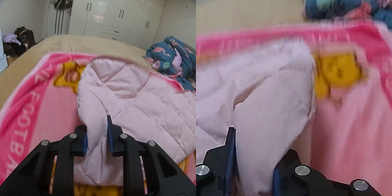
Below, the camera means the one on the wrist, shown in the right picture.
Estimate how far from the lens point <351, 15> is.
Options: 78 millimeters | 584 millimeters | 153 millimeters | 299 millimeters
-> 584 millimeters
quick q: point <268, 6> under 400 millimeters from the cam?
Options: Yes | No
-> No
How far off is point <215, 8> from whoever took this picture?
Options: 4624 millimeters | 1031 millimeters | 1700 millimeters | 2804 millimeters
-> 1031 millimeters
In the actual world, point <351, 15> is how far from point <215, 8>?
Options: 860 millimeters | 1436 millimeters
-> 860 millimeters
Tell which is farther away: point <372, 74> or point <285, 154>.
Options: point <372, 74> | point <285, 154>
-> point <372, 74>
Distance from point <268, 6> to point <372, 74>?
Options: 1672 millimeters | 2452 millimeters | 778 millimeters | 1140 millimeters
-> 778 millimeters
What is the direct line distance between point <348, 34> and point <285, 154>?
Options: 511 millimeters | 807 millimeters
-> 511 millimeters
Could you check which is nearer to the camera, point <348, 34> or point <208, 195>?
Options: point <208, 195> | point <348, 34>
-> point <208, 195>
